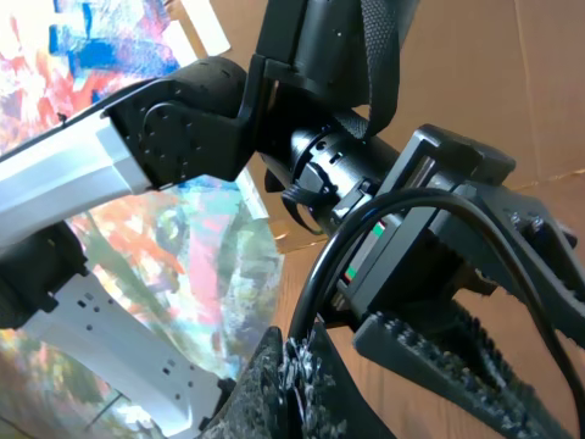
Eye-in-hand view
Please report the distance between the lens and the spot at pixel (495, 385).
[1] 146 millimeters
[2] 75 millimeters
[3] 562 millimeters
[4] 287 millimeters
[1] 146 millimeters
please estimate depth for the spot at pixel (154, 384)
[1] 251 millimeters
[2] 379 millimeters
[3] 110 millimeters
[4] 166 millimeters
[2] 379 millimeters
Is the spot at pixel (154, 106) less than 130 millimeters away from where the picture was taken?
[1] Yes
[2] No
[2] No
